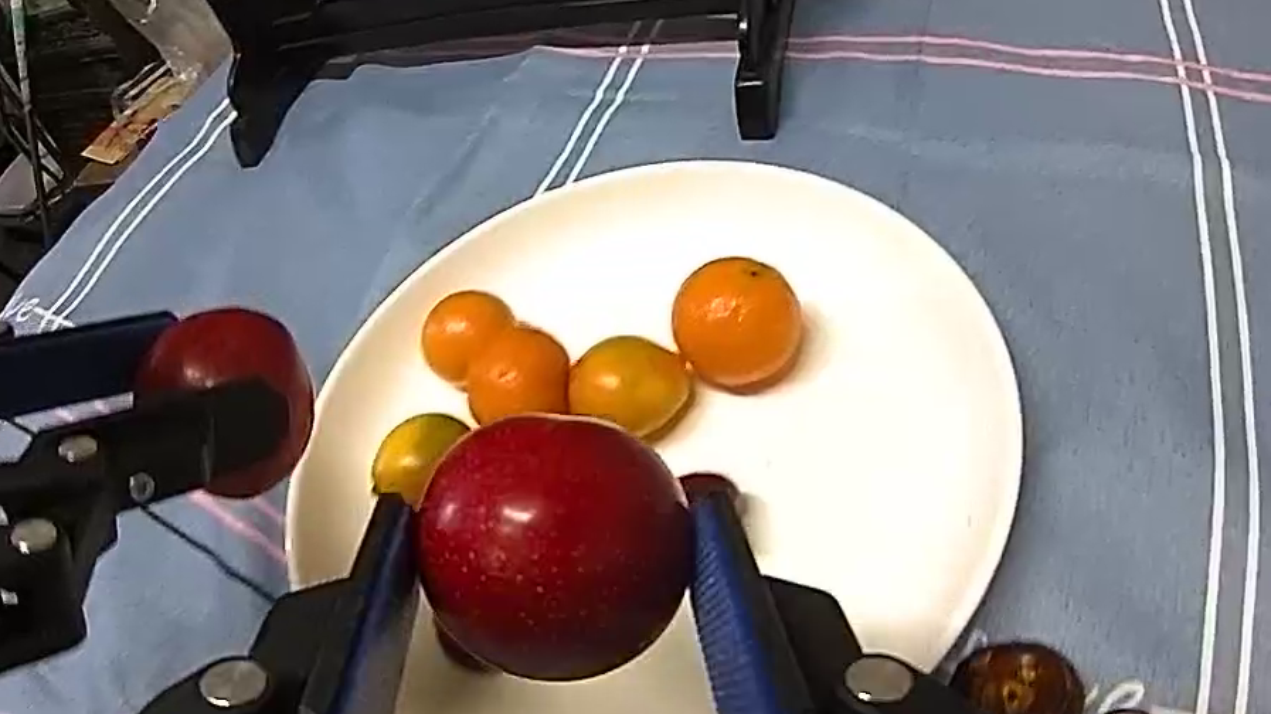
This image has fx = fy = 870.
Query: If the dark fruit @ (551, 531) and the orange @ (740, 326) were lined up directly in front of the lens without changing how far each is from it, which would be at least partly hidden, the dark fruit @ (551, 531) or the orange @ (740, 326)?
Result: the orange
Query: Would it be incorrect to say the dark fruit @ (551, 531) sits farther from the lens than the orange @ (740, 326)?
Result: yes
